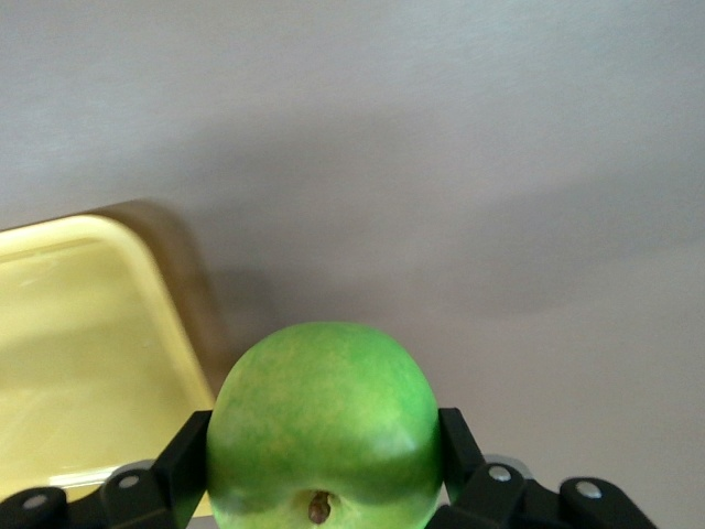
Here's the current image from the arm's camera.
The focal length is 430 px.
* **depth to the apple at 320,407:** 12.5cm.
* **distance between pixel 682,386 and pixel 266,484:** 34.4cm.
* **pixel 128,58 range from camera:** 24.8cm.
